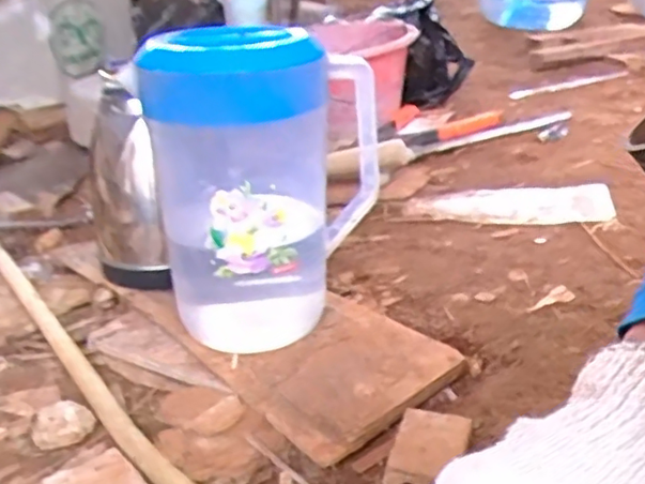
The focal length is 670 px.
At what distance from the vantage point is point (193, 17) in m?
1.54

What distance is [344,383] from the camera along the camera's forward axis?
549mm

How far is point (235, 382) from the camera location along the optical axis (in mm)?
568

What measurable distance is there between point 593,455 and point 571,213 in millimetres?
571

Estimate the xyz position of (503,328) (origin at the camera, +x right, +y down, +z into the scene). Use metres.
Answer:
(0.165, 0.079, 0.608)

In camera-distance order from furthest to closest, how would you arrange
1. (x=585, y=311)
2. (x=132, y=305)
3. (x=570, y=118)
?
1. (x=570, y=118)
2. (x=132, y=305)
3. (x=585, y=311)

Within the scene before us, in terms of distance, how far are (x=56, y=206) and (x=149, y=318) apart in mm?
451

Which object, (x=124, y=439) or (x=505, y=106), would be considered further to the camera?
(x=505, y=106)

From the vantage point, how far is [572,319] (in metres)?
0.61

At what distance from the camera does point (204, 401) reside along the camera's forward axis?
22.04 inches

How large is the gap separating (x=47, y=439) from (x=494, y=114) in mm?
842

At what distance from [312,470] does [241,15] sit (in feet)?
3.04

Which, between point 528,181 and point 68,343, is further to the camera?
point 528,181

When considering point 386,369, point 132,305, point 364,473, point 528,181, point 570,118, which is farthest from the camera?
point 570,118

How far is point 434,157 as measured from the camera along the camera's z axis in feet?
3.24

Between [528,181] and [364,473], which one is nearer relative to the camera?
[364,473]

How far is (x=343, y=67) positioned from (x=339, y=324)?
9.43 inches

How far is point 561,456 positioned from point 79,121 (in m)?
1.03

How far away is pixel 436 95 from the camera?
1188 mm

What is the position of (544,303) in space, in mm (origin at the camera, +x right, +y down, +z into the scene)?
(211, 58, 634)

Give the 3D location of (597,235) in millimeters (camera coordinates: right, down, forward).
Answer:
(301, -8, 730)

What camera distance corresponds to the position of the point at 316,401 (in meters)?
0.53

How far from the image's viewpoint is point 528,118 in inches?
42.10
